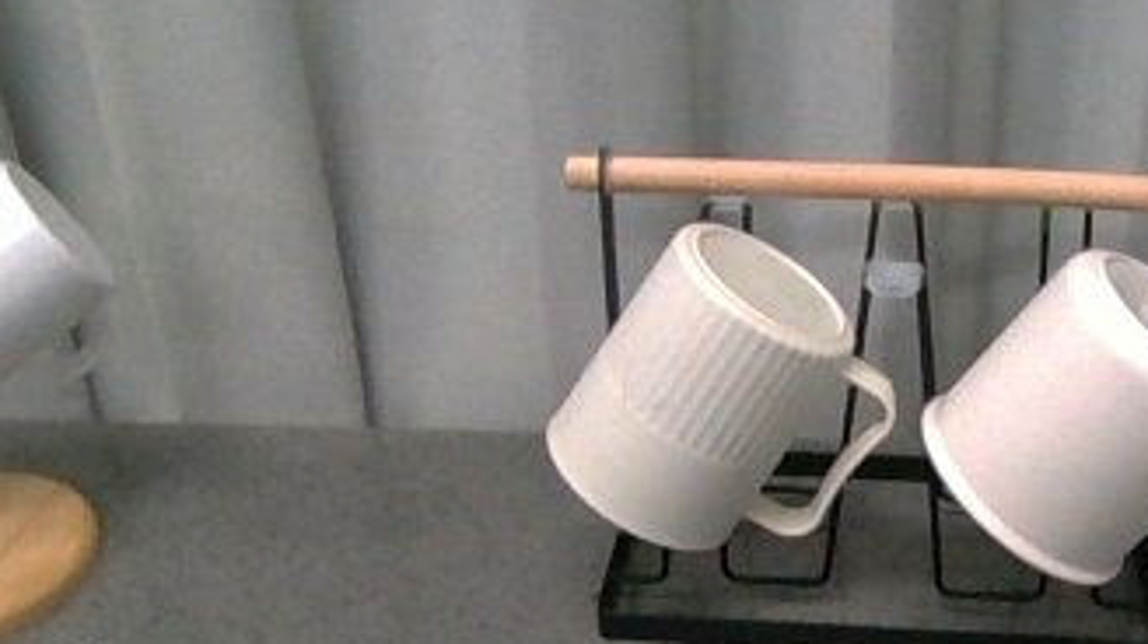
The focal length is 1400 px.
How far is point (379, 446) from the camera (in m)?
0.694
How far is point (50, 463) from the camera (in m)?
0.678
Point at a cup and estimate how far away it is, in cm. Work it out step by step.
Position in the image: (722, 358)
Opposite edges: (642, 538), (817, 280)
Span in pixels = √((817 − 642)² + (538 − 280)²) = 312 px
Physical span ≈ 11.6 cm
Depth = focal length × physical span ÷ span in pixels = 1400 × 11.6 ÷ 312 = 52.1 cm
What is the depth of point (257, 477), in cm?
66.8
